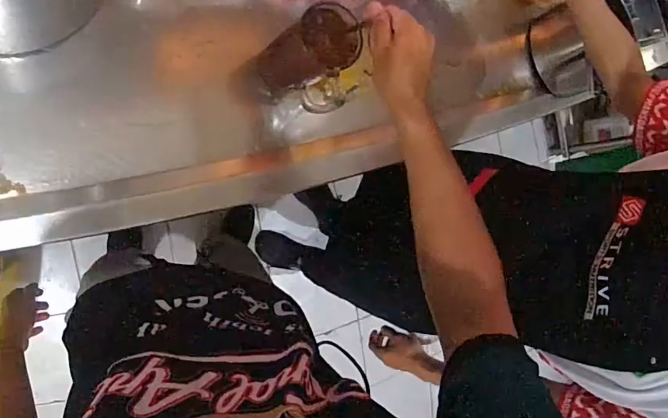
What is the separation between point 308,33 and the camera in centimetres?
53.7

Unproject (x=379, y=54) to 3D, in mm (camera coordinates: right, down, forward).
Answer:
(54, -163, 502)

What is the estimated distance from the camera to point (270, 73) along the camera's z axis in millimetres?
650

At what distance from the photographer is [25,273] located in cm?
114.3

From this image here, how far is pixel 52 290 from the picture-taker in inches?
48.16

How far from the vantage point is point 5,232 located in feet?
1.70

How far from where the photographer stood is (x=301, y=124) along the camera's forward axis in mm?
708

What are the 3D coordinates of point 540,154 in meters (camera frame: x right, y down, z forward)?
(1.052, -0.209, 2.241)

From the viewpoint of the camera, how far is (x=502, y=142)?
81.93 inches

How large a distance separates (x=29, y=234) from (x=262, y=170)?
0.36m

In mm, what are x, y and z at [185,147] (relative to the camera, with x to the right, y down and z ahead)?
(-212, -86, 653)

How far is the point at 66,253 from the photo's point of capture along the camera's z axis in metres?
1.24

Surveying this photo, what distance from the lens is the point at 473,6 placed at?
2.868 feet
